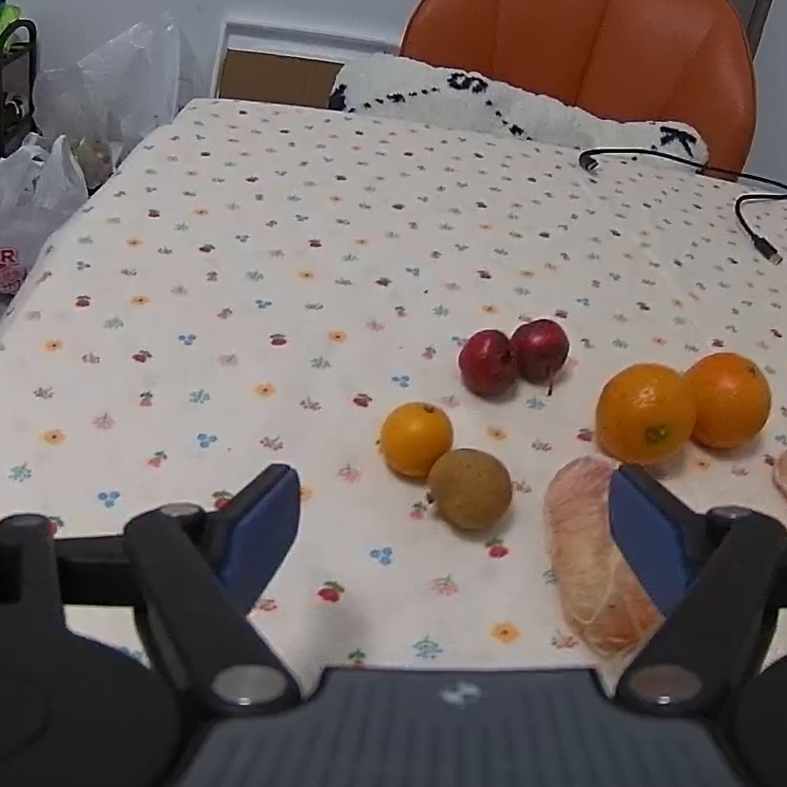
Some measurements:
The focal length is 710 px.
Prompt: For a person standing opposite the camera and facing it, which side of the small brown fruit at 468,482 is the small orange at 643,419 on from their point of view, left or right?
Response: left

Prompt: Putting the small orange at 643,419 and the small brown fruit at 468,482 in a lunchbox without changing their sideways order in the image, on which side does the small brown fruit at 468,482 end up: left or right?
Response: left

